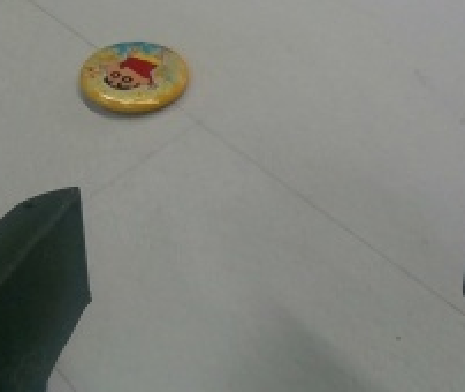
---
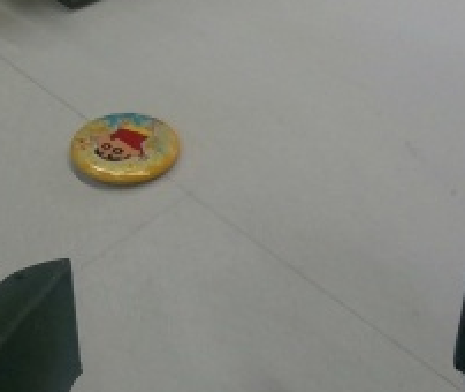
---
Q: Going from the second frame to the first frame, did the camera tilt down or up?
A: Down
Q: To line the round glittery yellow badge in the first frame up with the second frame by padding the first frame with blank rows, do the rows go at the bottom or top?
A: Top
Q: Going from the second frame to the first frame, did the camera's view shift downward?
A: Yes
